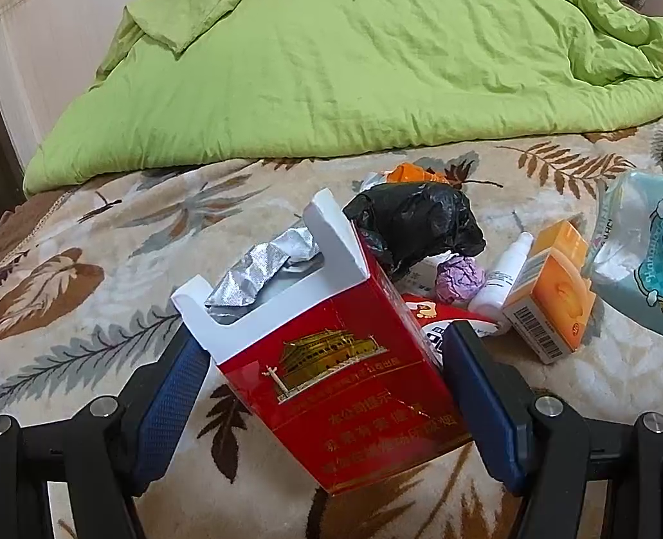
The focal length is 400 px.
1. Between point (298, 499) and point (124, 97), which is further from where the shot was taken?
point (124, 97)
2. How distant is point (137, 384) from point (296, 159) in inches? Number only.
17.6
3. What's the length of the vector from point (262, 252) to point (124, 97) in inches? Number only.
21.4
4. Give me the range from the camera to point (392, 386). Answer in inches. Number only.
4.3
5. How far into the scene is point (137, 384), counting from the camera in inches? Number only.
3.4
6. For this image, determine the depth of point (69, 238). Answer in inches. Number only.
15.7
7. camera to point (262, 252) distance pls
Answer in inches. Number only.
4.3
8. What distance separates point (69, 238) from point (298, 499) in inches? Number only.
15.8
